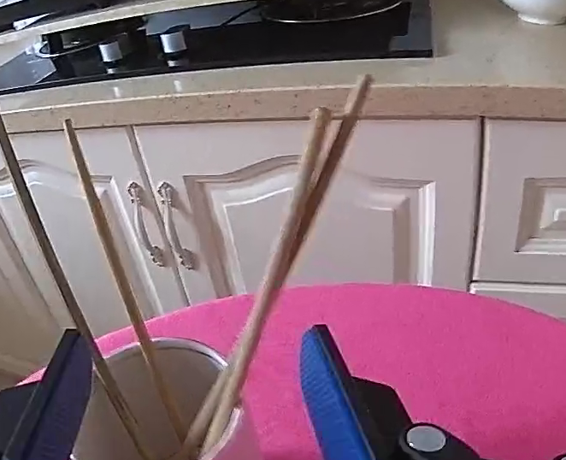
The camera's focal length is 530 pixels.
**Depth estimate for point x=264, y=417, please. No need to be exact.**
Approx. 32 cm

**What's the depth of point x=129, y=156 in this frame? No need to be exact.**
Approx. 64 cm

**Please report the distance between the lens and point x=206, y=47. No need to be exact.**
Approx. 67 cm

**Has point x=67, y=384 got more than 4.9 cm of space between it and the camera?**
Yes

